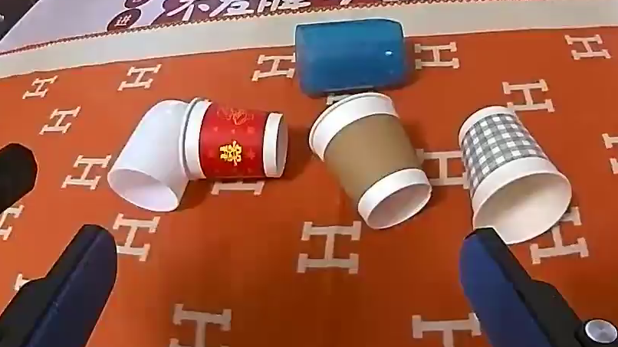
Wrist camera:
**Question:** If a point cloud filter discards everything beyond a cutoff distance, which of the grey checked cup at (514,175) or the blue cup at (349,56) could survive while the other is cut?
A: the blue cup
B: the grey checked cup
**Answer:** B

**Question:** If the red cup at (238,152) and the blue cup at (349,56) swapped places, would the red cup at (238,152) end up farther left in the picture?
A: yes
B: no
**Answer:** B

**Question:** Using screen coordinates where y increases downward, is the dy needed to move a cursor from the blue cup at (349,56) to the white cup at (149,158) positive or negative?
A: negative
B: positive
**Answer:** B

